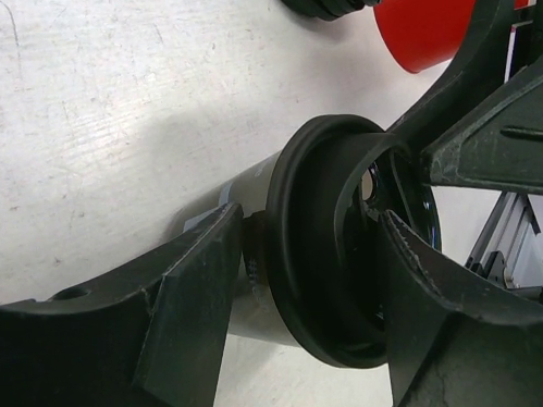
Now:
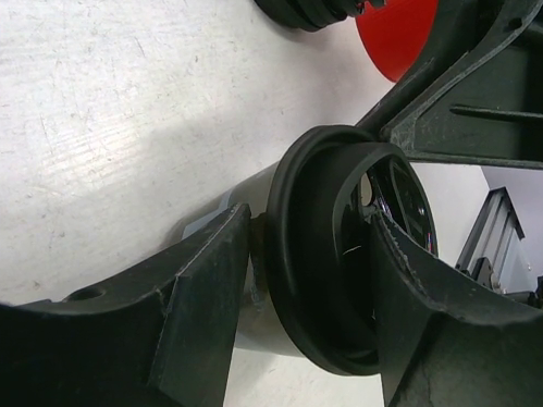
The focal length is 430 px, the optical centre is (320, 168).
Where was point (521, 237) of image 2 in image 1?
[537, 232]
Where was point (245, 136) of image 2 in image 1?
[260, 124]
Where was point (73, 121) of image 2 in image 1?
[93, 105]
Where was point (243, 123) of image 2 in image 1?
[258, 111]
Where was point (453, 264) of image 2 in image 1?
[465, 260]
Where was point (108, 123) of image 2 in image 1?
[126, 108]
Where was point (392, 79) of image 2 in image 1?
[409, 71]
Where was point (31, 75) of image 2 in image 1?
[53, 60]
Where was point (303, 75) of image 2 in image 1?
[319, 64]
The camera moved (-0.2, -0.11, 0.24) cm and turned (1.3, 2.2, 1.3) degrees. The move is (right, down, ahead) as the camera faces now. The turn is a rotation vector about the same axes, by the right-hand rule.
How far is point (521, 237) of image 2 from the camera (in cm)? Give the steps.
Match in image 1: (537, 232)
Lens distortion: small
With the camera's turn undone = (537, 232) rotated by (-1.3, -2.2, -1.3) degrees = (519, 236)
Disparity in x = 519 - 521 = -2 px, too small to triangulate
Depth by eye ≈ 71.6 cm
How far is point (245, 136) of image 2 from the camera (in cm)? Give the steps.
Match in image 1: (260, 124)
Lens distortion: small
With the camera's turn undone = (260, 124) rotated by (-1.3, -2.2, -1.3) degrees = (242, 135)
Disparity in x = 242 - 245 = -3 px, too small to triangulate
Depth by eye ≈ 26.6 cm
